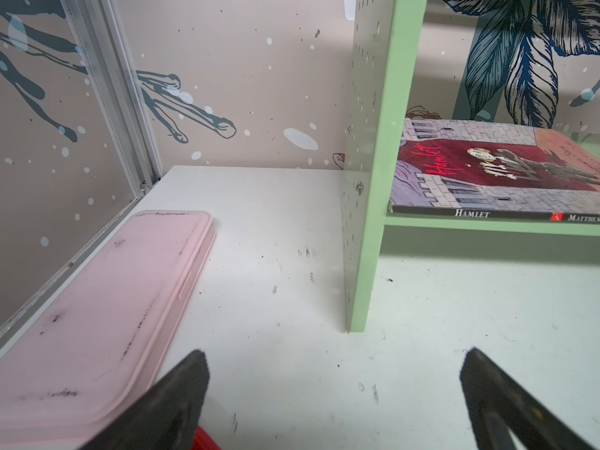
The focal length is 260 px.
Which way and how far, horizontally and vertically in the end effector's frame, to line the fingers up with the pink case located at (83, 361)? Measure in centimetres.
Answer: left by 16.2 centimetres, down by 6.9 centimetres
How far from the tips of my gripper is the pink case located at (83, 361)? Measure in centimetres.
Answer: 18.2 centimetres
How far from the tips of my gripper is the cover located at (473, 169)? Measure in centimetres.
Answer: 16.0 centimetres
